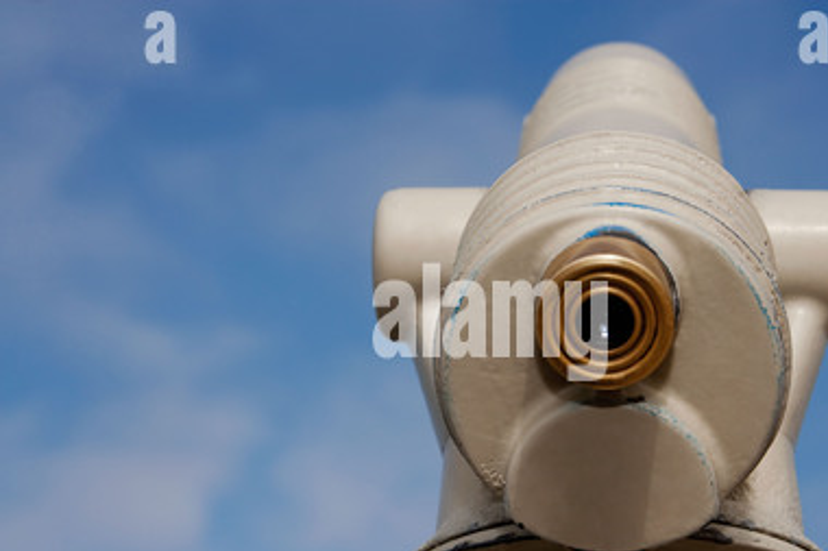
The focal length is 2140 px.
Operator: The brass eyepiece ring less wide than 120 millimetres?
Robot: Yes
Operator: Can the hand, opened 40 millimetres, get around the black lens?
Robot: Yes
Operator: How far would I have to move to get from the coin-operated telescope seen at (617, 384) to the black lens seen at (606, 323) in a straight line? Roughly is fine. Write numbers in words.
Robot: Twenty-seven millimetres
